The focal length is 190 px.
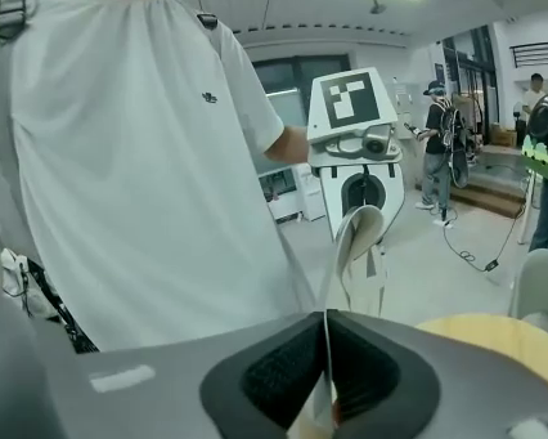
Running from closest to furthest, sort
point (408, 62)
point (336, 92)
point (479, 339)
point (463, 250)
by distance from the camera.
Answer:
1. point (336, 92)
2. point (479, 339)
3. point (463, 250)
4. point (408, 62)

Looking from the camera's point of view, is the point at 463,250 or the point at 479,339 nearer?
the point at 479,339

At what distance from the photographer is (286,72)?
111.85 inches

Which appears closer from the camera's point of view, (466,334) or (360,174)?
(360,174)

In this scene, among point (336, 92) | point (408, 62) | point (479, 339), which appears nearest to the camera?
point (336, 92)

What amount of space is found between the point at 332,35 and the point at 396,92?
1.387 meters

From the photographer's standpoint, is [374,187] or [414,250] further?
[414,250]

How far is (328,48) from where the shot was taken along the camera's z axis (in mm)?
2503

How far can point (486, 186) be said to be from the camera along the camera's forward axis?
170.7 cm

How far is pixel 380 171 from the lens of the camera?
0.595ft

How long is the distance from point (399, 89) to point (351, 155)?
3.434m

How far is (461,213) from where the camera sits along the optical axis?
1738mm

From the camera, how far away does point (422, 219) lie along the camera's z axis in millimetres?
1961

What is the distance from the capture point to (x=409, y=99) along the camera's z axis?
233.2cm

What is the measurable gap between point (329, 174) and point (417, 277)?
1.709 meters

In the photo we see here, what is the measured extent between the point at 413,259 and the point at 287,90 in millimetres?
3162

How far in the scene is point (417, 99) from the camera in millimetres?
2356

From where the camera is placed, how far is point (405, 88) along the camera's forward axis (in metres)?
2.298

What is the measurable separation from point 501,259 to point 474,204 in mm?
1130

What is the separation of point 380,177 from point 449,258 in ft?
6.328

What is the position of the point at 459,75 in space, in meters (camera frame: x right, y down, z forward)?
(4.470, -3.808, 2.775)

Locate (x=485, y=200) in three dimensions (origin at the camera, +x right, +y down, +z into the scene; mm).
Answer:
(2723, -251, 1594)

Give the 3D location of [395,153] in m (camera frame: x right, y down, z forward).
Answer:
(0.120, -0.068, 0.164)
